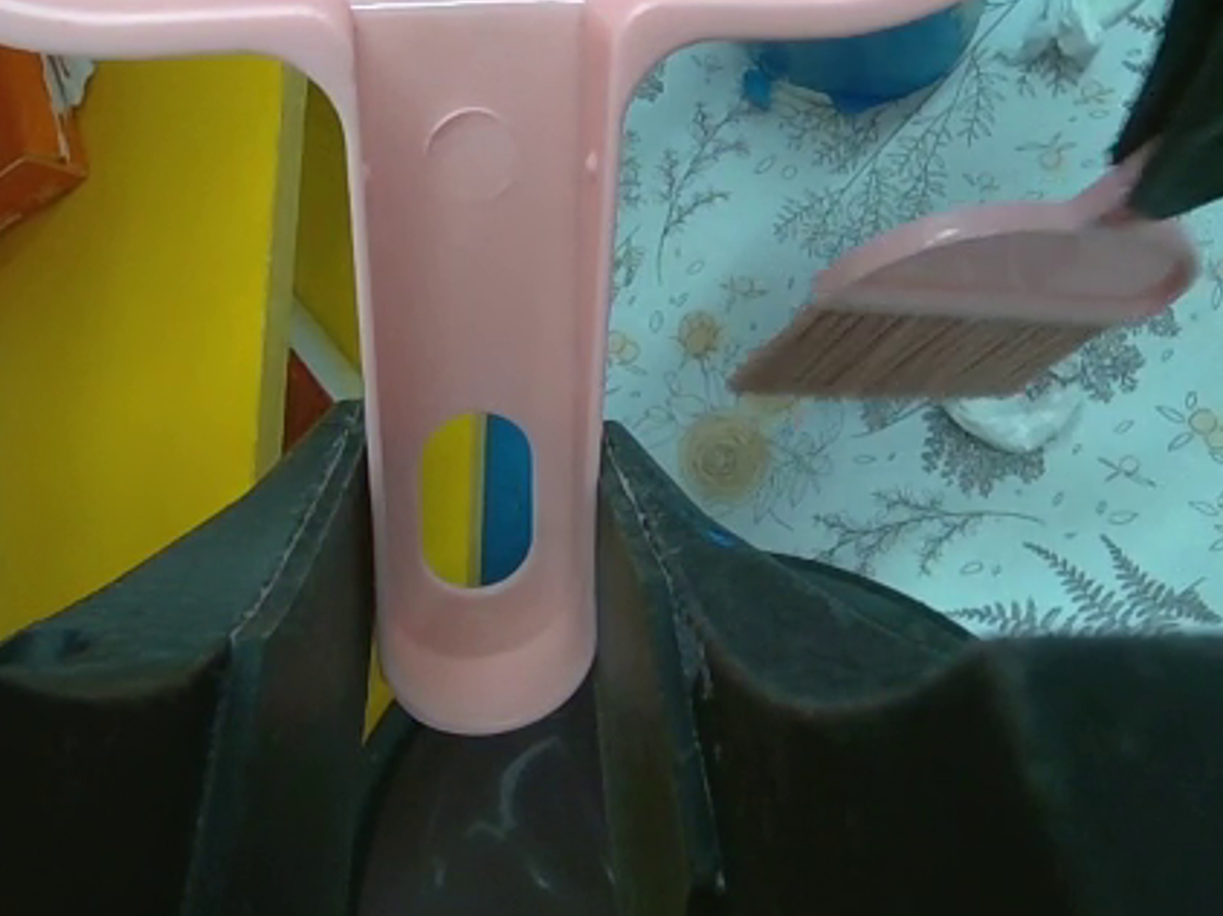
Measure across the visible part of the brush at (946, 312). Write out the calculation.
True size ≈ 13.7 cm
Endpoints: (731, 376), (1187, 242)
Size in pixels = sqrt((1187 - 731)^2 + (376 - 242)^2) = 475 px
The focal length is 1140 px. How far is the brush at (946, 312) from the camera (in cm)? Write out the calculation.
Distance = focal length * true size / size in pixels = 1140 * 13.7 / 475 = 32.9 cm
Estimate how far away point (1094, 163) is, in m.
0.467
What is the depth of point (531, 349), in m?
0.120
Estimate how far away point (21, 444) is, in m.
0.284
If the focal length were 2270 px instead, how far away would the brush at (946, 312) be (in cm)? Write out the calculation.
Distance = focal length * true size / size in pixels = 2270 * 13.7 / 475 = 65.5 cm
